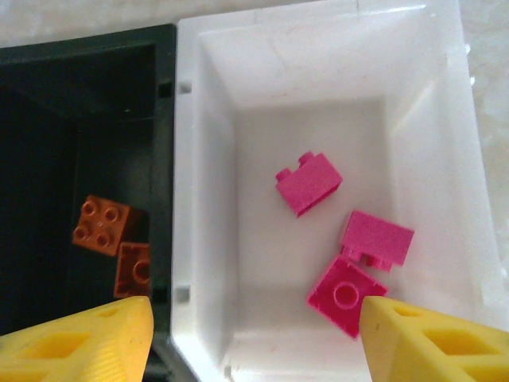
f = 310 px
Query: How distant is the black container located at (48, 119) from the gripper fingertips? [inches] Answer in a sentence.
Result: Measured at the fingertips, my distance to the black container located at (48, 119) is 7.7 inches.
